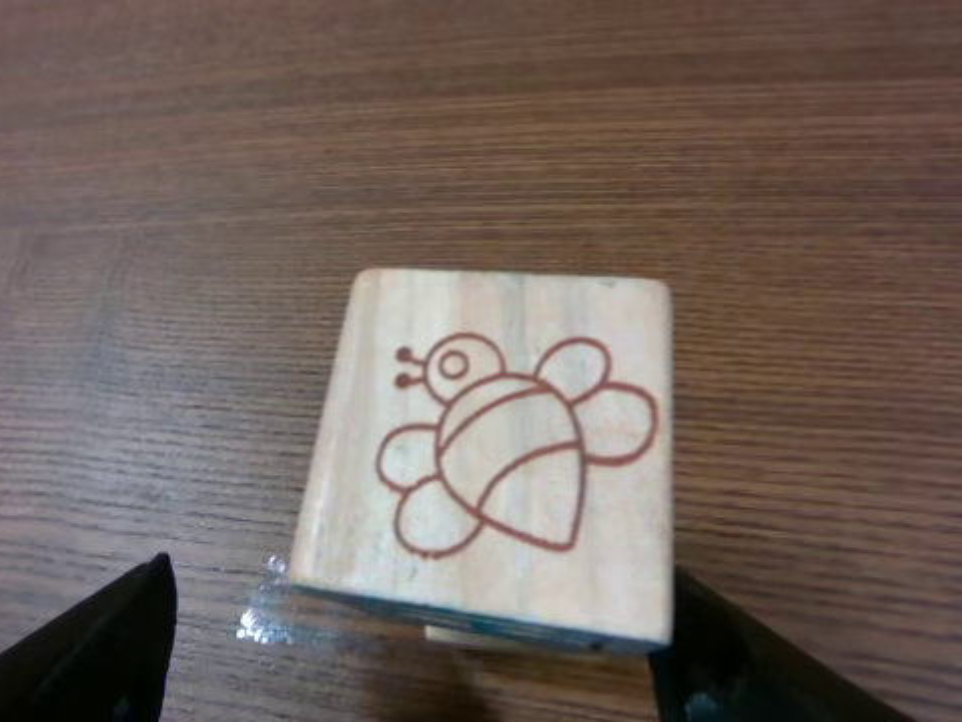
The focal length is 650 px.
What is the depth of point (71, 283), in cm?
19.3
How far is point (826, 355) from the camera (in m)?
0.143
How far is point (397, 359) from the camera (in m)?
0.062
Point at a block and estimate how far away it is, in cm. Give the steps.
Location: (488, 512)
Edges: (316, 451), (670, 466)
Apparent span = √((670 − 316)² + (466 − 451)²) = 354 px
Real span ≈ 3.1 cm
Distance = focal length × real span ÷ apparent span = 650 × 3.1 ÷ 354 = 5.7 cm
